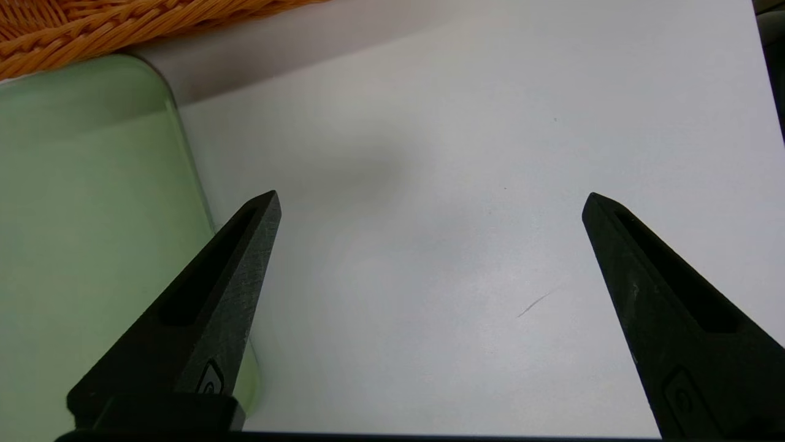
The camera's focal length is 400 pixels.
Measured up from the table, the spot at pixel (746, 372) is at 219 mm.
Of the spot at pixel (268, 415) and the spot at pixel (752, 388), the spot at pixel (752, 388) is higher.
